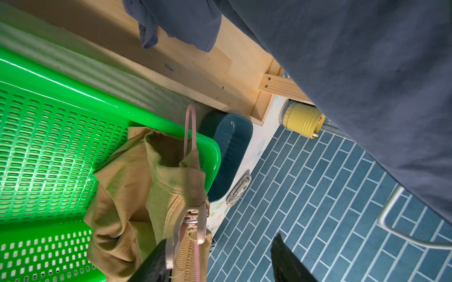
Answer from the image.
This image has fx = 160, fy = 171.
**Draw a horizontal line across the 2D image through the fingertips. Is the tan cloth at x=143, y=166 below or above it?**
above

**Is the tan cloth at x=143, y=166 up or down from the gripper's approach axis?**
down

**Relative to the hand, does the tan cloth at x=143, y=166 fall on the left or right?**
left

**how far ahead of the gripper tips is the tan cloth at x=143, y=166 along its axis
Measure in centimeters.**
16.7 centimeters

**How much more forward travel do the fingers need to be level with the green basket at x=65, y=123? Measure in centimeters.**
14.4 centimeters

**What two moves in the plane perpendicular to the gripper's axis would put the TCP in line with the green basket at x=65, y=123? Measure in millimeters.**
209 millimeters to the left, 23 millimeters up

